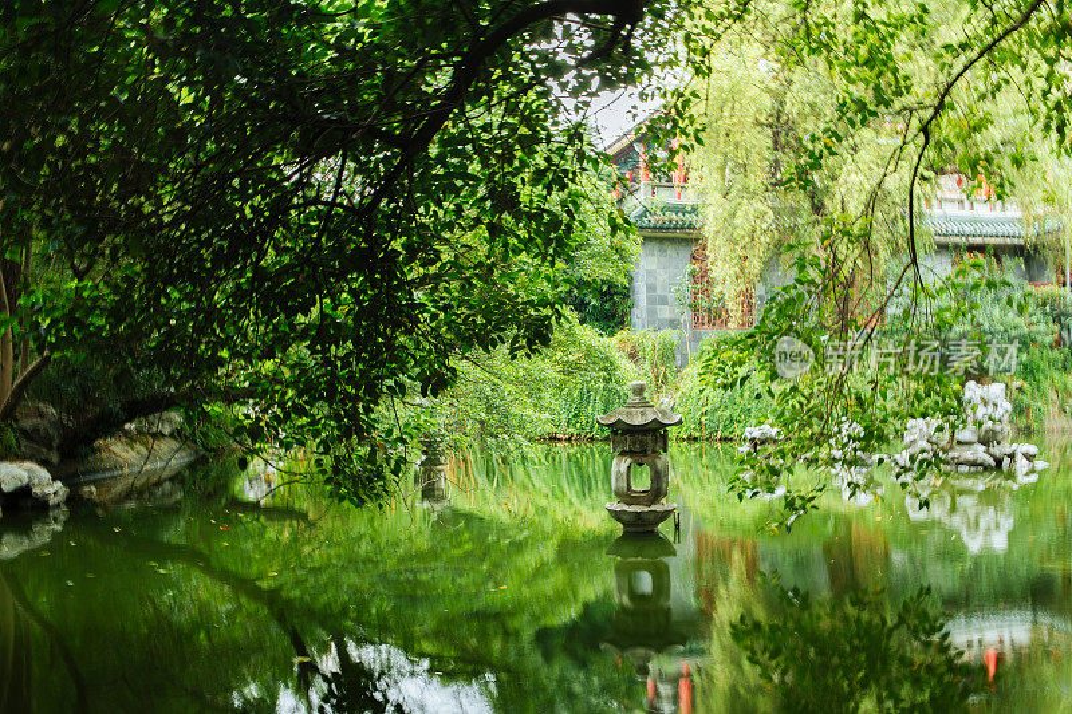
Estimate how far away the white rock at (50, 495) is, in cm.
875.8
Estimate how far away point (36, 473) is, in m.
8.719
